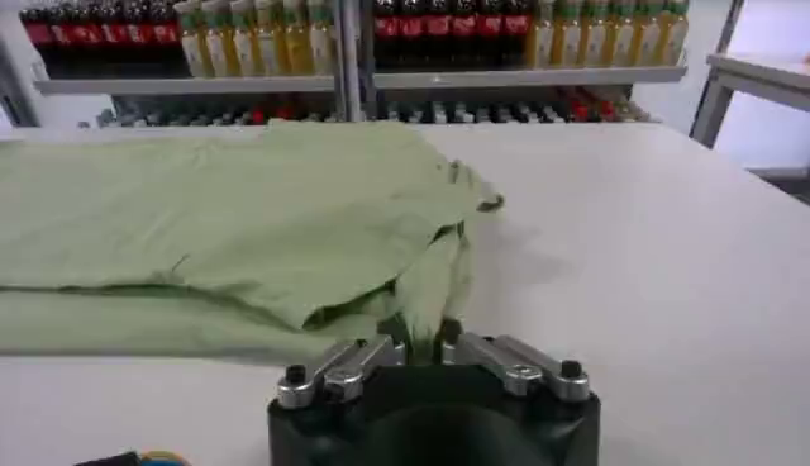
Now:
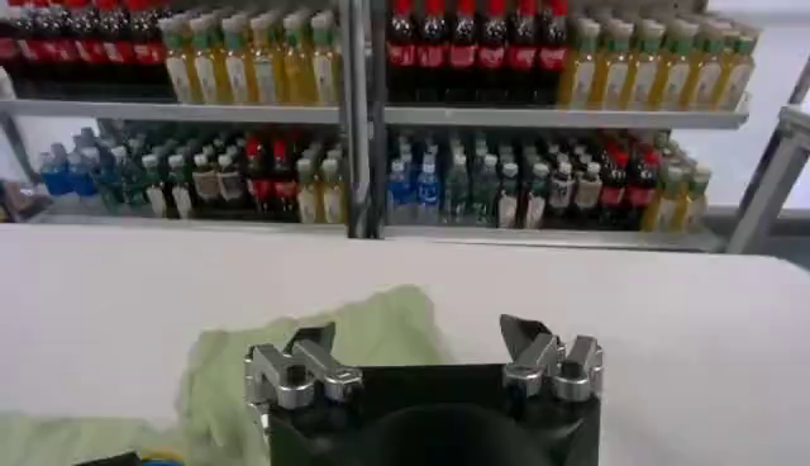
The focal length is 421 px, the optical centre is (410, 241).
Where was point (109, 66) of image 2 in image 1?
[132, 46]
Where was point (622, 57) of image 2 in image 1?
[575, 22]
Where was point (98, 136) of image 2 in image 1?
[116, 115]
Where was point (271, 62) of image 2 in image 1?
[273, 38]
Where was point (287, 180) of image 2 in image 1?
hidden
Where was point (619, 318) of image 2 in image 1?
[532, 149]
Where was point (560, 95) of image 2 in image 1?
[524, 57]
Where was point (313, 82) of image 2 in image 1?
[310, 55]
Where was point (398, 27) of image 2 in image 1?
[381, 2]
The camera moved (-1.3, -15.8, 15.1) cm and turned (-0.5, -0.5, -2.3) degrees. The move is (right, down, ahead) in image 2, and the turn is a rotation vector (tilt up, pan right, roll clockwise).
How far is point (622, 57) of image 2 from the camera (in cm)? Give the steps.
In image 1: (575, 22)
Lens distortion: small
Corrected for the turn = (575, 22) rotated by (0.5, 0.5, 2.3) degrees = (589, 23)
Disparity in y = 23 - 57 = -34 px
Pixels from centre = 23 - 241 = -218 px
Depth = (focal length * move down - pixels from centre * move ahead) / disparity = (421 * (-15.8) - (-218) * 15.1) / (-34) = (-6651.8 - (-3291.8)) / (-34) = -3360 / (-34) = 98.8 cm
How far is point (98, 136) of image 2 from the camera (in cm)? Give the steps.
In image 1: (116, 115)
Lens distortion: small
Corrected for the turn = (116, 115) rotated by (0.5, 0.5, 2.3) degrees = (126, 100)
Disparity in y = 100 - 136 = -36 px
Pixels from centre = 100 - 241 = -141 px
Depth = (focal length * move down - pixels from centre * move ahead) / disparity = (421 * (-15.8) - (-141) * 15.1) / (-36) = (-6651.8 - (-2129.1)) / (-36) = -4522.7 / (-36) = 125.6 cm
